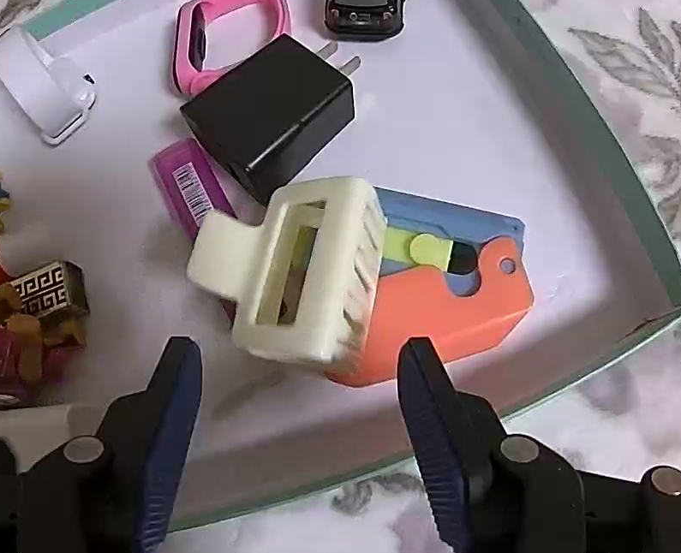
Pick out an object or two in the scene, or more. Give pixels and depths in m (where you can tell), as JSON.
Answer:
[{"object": "cream hair clip", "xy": [297, 265]}, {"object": "black charger", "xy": [269, 120], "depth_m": 0.171}]

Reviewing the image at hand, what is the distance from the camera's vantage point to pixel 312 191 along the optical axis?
0.479ft

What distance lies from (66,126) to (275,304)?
0.140m

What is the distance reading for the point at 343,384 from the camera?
0.579 ft

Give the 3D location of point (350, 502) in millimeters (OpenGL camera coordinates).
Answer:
(5, -77, -168)

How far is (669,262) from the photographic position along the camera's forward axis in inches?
5.90

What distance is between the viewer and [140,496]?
7.2cm

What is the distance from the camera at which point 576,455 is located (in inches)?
6.40

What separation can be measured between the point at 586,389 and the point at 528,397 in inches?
0.96

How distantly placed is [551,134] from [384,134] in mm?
66

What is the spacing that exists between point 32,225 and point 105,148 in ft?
0.156

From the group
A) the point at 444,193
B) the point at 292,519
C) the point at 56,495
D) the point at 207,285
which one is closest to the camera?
the point at 56,495

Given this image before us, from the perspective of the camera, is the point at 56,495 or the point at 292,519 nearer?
the point at 56,495

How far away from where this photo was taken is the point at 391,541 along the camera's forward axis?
0.163m

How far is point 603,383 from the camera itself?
16.8 centimetres

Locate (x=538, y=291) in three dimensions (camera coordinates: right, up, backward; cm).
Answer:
(7.0, -0.6, -17.7)

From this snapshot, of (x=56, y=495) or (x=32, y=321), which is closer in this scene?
(x=56, y=495)

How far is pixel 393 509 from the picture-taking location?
0.166 metres
